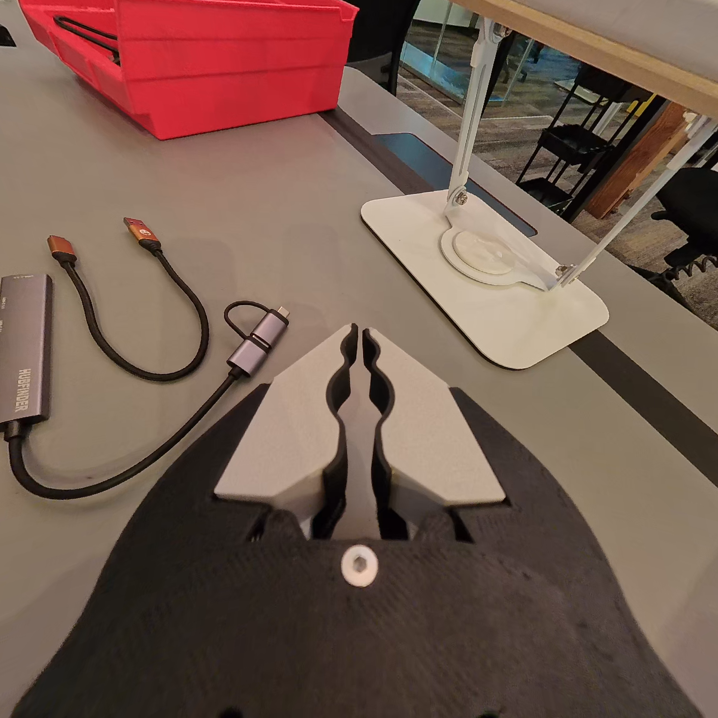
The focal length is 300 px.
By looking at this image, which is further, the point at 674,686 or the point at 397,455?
the point at 397,455

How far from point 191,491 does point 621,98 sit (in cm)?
214.4

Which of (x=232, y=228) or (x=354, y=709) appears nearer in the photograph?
(x=354, y=709)

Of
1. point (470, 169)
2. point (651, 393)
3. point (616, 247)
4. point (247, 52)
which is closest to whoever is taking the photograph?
point (651, 393)

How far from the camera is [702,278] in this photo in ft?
6.216

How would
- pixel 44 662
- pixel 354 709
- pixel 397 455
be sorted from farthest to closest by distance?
pixel 44 662 > pixel 397 455 > pixel 354 709

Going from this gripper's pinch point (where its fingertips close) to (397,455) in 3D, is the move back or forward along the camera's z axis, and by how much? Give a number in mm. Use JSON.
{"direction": "back", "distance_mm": 79}

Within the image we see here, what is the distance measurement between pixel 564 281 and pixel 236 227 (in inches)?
11.53

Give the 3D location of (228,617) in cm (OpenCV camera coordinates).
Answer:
(-1.9, 3.7, 4.4)

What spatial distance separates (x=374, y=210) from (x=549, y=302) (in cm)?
19.1

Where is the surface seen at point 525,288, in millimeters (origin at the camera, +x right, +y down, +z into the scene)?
(155, -65, 280)

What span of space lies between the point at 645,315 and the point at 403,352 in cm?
32.8

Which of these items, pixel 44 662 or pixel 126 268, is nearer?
pixel 44 662

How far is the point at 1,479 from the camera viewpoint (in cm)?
13.7

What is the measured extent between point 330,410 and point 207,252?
21.5 centimetres

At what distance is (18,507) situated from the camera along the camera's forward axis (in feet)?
0.436

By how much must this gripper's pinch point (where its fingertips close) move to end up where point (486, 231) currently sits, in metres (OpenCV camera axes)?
(0.136, -0.121, 0.170)

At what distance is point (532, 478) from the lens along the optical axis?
0.068 meters

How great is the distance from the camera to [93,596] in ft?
0.162

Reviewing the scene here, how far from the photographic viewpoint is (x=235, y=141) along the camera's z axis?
34.5cm

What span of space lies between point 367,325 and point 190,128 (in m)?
0.309

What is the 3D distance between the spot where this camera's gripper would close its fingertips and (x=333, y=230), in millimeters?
172

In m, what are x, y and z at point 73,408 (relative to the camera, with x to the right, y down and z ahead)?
(-0.151, 0.026, 0.159)

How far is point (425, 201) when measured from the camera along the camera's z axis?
339 mm

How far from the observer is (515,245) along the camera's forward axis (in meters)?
0.318

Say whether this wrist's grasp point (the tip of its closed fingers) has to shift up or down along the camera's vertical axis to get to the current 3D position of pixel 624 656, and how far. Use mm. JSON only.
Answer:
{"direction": "down", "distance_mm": 58}

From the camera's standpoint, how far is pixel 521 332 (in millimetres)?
247
